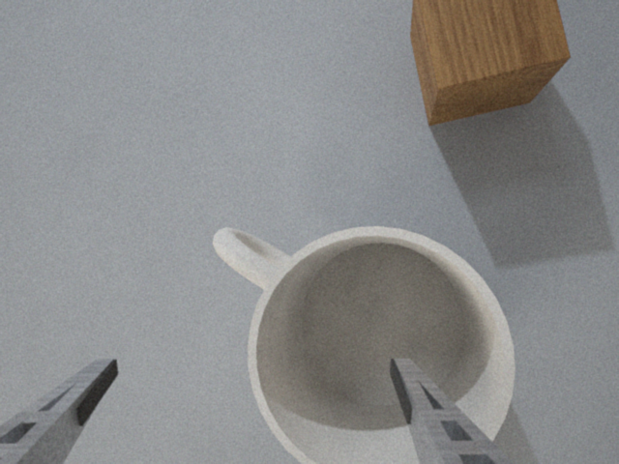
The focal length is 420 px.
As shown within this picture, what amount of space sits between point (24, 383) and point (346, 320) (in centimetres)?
19.4

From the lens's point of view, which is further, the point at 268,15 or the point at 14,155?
the point at 14,155

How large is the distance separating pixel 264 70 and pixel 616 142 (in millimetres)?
175

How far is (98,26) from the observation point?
0.250m

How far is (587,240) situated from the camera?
0.192 meters

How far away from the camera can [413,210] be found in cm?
20.8

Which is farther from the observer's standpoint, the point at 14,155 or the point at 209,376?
the point at 14,155

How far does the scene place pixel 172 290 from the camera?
0.230 metres

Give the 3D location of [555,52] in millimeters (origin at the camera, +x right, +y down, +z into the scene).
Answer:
(91, -66, 155)

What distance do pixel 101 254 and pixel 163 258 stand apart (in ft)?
0.130

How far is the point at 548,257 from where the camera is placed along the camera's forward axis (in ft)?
0.638

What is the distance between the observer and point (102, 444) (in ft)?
0.765

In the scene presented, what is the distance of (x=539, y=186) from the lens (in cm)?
19.7

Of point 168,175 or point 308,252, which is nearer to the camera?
point 308,252

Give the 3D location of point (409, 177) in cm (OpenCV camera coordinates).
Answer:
(5.0, -2.7, 20.9)

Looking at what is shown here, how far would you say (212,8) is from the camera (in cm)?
23.6

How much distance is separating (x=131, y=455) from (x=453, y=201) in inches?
8.59
